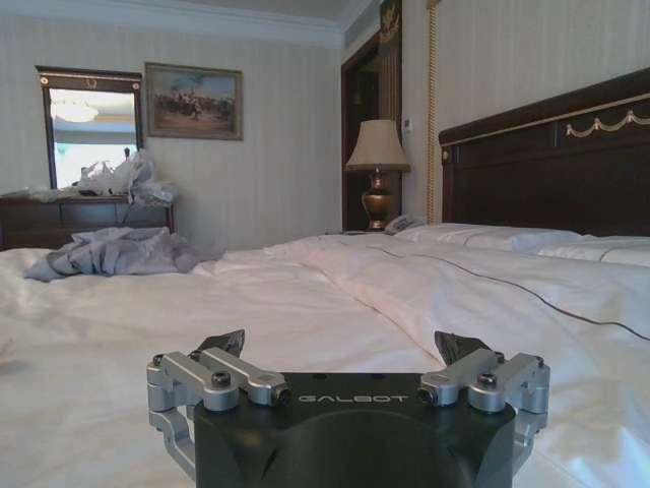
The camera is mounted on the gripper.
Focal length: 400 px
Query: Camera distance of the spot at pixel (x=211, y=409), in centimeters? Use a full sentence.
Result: The distance between the lens and the spot at pixel (x=211, y=409) is 12.5 cm.
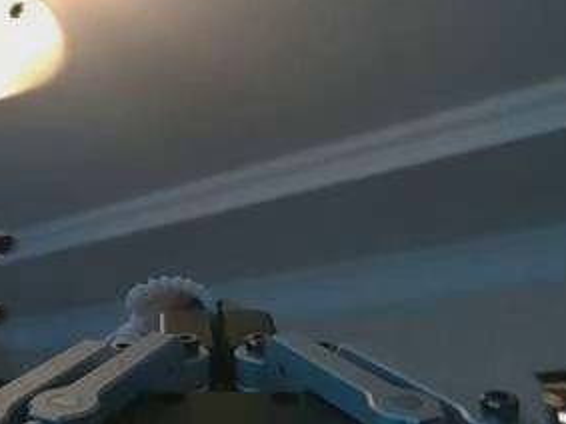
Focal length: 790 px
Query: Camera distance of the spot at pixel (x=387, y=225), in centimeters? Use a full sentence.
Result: The distance between the lens and the spot at pixel (x=387, y=225) is 350.6 cm.
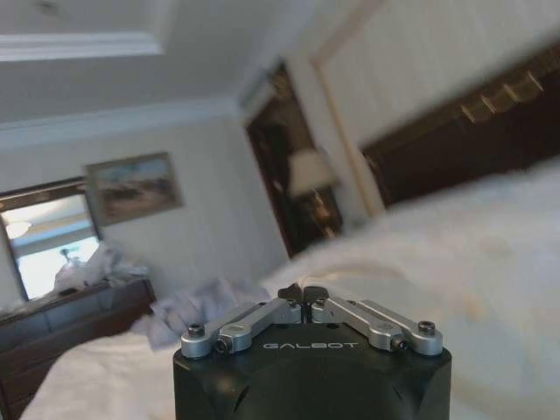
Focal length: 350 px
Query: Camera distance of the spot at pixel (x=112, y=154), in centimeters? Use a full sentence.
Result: The distance between the lens and the spot at pixel (x=112, y=154) is 337.0 cm.
